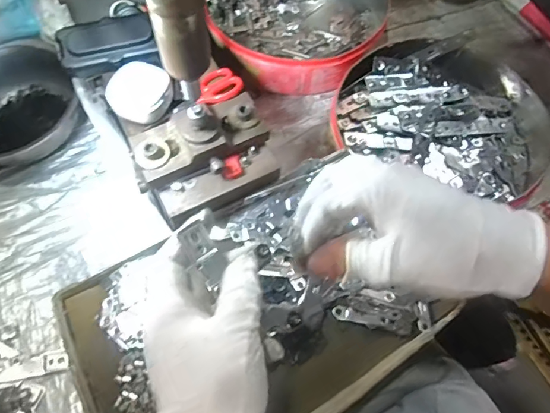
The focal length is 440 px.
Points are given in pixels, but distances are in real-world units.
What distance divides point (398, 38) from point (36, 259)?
0.54m

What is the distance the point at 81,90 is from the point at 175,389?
14.49 inches

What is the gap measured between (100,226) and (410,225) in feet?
1.18

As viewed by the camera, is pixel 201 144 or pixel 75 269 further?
pixel 75 269

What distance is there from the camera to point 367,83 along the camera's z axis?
53.5 centimetres

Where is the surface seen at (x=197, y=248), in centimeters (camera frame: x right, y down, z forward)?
(-5.1, 2.8, 29.1)

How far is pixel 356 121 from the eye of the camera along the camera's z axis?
521 millimetres

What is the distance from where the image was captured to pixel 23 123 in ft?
1.76

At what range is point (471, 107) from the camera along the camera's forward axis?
0.55 meters

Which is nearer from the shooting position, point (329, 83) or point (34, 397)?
point (34, 397)

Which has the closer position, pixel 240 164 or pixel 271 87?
pixel 240 164

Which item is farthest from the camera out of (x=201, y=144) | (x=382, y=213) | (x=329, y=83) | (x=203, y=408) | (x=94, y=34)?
(x=329, y=83)

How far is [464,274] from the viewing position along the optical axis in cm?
23.6

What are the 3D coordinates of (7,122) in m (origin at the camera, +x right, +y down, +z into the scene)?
(-0.330, -0.103, 0.531)

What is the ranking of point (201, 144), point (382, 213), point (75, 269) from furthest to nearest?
point (75, 269) > point (201, 144) > point (382, 213)

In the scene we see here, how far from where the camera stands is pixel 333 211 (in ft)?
0.86

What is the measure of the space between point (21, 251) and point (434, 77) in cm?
52.6

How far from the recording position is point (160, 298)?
26.0 cm

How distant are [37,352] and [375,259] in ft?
1.15

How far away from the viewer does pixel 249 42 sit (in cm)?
59.3

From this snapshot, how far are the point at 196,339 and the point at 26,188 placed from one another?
1.189 ft

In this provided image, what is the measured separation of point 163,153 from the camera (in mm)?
381

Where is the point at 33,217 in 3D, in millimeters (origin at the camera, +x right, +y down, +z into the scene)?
(-265, 11, 479)
